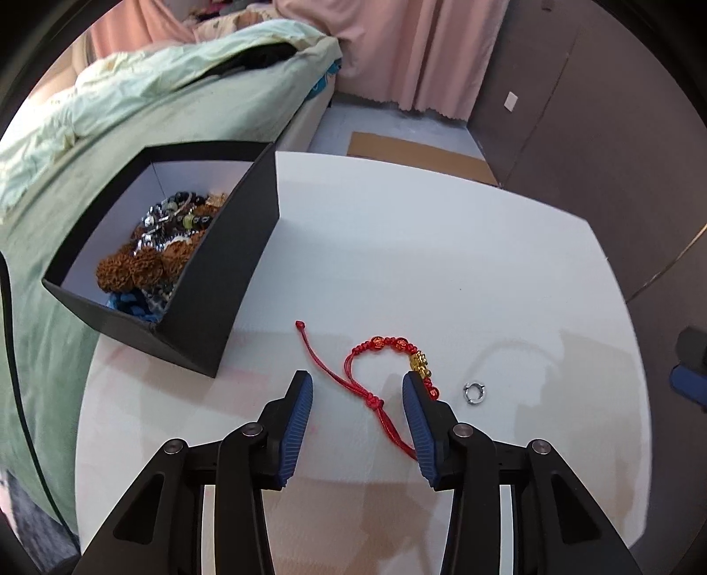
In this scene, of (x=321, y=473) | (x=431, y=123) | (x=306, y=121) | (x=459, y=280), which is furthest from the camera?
(x=431, y=123)

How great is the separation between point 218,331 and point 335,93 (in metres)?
1.643

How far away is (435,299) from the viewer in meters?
0.156

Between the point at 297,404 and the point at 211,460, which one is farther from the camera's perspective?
the point at 297,404

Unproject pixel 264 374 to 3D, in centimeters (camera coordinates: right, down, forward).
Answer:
(-4.4, 3.2, 12.4)

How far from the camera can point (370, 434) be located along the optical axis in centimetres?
11.7

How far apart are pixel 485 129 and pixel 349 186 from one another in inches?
54.30

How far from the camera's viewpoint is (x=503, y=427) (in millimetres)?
122

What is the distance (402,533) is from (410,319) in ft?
0.371

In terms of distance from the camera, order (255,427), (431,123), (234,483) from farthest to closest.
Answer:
(431,123) → (255,427) → (234,483)

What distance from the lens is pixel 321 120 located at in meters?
1.116

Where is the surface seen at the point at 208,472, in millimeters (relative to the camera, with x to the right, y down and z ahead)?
(-47, 53, 66)

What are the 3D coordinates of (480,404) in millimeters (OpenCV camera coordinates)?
(67, 52, 128)

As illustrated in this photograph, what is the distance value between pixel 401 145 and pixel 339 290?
1.176m

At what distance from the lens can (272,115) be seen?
377 millimetres

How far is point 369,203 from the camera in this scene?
189mm

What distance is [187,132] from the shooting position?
0.242 meters

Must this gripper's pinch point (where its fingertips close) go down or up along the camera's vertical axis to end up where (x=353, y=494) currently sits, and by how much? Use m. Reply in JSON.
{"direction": "down", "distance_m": 0.049}

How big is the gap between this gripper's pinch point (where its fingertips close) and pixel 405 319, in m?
0.043

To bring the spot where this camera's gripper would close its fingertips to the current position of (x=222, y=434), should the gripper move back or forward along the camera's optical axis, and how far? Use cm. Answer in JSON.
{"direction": "back", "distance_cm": 2.4}

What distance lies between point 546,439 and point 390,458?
98mm

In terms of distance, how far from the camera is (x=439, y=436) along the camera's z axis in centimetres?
7.4

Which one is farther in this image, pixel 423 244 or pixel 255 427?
pixel 423 244

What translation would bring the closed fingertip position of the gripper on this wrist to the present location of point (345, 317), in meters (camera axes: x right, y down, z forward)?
(-0.005, -0.030, 0.014)

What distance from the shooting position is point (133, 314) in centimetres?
10.6

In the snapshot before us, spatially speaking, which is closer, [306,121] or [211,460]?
[211,460]

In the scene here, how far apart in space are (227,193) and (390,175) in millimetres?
133
